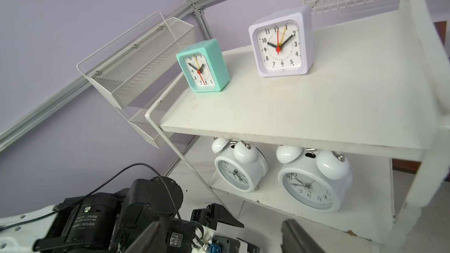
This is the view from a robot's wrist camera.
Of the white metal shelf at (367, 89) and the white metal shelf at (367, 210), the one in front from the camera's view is the white metal shelf at (367, 89).
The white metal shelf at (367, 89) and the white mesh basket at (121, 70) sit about 627 millimetres from each other.
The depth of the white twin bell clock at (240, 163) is 278 millimetres.
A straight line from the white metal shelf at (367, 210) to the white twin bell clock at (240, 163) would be 179 millimetres long.
